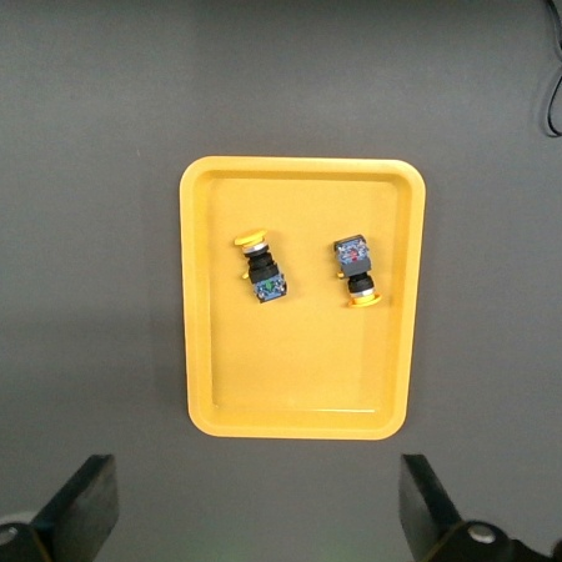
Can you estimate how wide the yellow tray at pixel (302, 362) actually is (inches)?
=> 10.5 in.
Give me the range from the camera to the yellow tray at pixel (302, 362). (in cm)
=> 59.9 cm.
